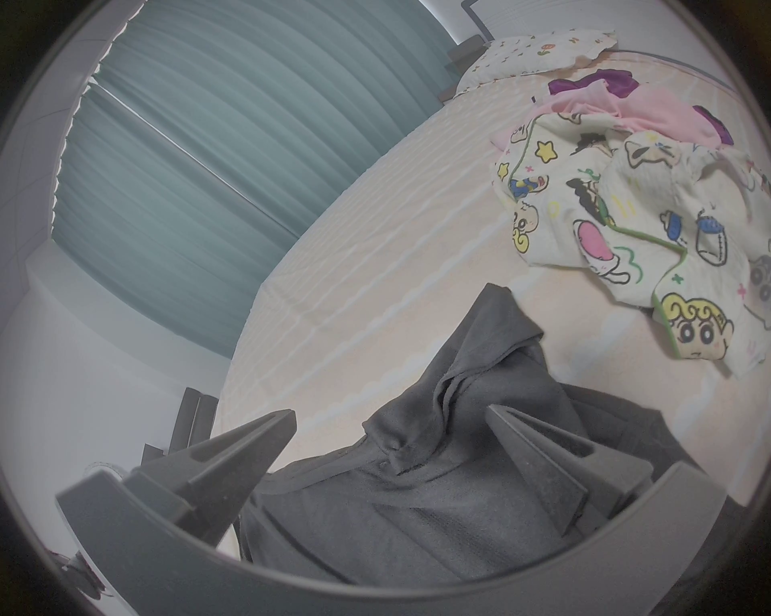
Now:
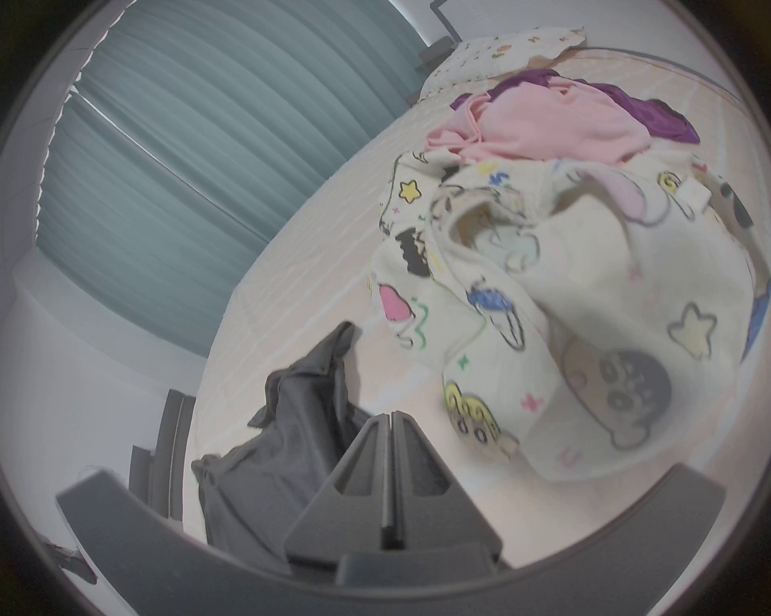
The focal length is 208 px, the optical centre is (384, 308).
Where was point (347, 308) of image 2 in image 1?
[476, 272]
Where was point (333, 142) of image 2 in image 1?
[365, 136]
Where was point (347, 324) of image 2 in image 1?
[496, 286]
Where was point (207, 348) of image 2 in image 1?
[231, 345]
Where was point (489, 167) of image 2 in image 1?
[652, 136]
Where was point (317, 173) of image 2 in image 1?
[349, 167]
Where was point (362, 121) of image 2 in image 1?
[394, 116]
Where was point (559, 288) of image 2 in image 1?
moved
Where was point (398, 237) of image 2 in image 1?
[568, 184]
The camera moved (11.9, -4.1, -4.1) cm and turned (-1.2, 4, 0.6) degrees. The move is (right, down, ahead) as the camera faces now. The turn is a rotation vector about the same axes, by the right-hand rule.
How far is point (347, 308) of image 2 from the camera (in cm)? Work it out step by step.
In image 1: (476, 272)
Lens distortion: small
Corrected for the turn = (476, 272) rotated by (1.2, -4, -0.6) degrees = (459, 268)
Parallax in x = 459 - 347 = 112 px
Pixels from centre = 459 - 384 = 75 px
Depth = (focal length × move right - pixels from centre × move ahead) / parallax = (208 × 11.9 - 75 × (-4.1)) / 112 = (2475.2 - (-307.5)) / 112 = 2782.7 / 112 = 24.8 cm
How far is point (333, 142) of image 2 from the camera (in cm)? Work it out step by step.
In image 1: (365, 136)
Lens distortion: too large to triangulate
Depth ≈ 105.7 cm
